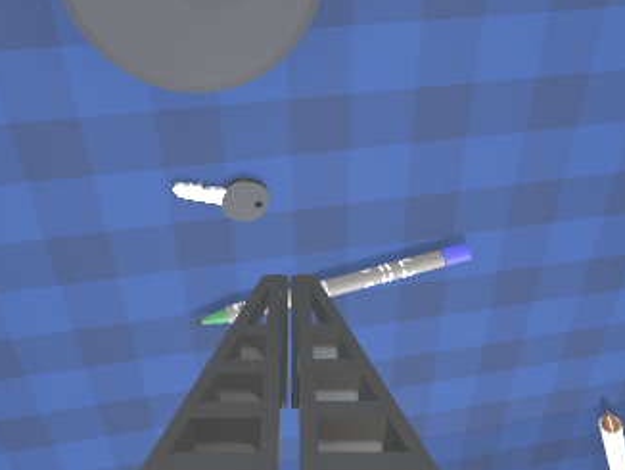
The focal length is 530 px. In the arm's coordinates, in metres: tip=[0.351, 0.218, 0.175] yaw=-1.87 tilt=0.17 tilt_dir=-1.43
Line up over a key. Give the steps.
Key: pixel (231, 196)
Spot straight below the gripper: (253, 123)
Gap right in the image ≈ -0.012 m
Gap up in the image ≈ -0.034 m
Image right, in the arm's axes = (cos(yaw), sin(yaw)) = (cos(-1.87), sin(-1.87)) = (-0.295, -0.956)
Image up, in the arm's axes = (-sin(yaw), cos(yaw)) = (0.956, -0.295)
Move = gap right × image right + gap up × image up = -0.012 × (-0.295, -0.956) + (-0.034) × (0.956, -0.295) = (-0.029, 0.022) m
New position = tip + move = (0.351, 0.218) + (-0.029, 0.022) = (0.322, 0.240) m
Distance to move = √((-0.029)² + 0.022²) = 0.036 m
Lined up before the move (within 0.02 m)? 0.036 ≥ 0.02, so no
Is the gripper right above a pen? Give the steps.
Pen: pixel (365, 277)
Spot straight below the gripper: (253, 123)
Gap right in the image ≈ 0.054 m
Gap up in the image ≈ -0.087 m
Image right, in the arm's axes = (cos(yaw), sin(yaw)) = (cos(-1.87), sin(-1.87)) = (-0.295, -0.956)
Image up, in the arm's axes = (-sin(yaw), cos(yaw)) = (0.956, -0.295)
Move = gap right × image right + gap up × image up = 0.054 × (-0.295, -0.956) + (-0.087) × (0.956, -0.295) = (-0.099, -0.026) m
New position = tip + move = (0.351, 0.218) + (-0.099, -0.026) = (0.252, 0.192) m
Distance to move = √((-0.099)² + (-0.026)²) = 0.102 m
Lined up (within 0.02 m)? 0.102 ≥ 0.02, so no
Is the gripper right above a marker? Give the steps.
Marker: pixel (618, 455)
Spot straight below the gripper: (253, 123)
Gap right in the image ≈ 0.255 m
Gap up in the image ≈ -0.275 m
Image right, in the arm's axes = (cos(yaw), sin(yaw)) = (cos(-1.87), sin(-1.87)) = (-0.295, -0.956)
Image up, in the arm's axes = (-sin(yaw), cos(yaw)) = (0.956, -0.295)
Move = gap right × image right + gap up × image up = 0.255 × (-0.295, -0.956) + (-0.275) × (0.956, -0.295) = (-0.338, -0.163) m
New position = tip + move = (0.351, 0.218) + (-0.338, -0.163) = (0.013, 0.055) m
Distance to move = √((-0.338)² + (-0.163)²) = 0.375 m
Lined up (within 0.02 m)? 0.375 ≥ 0.02, so no
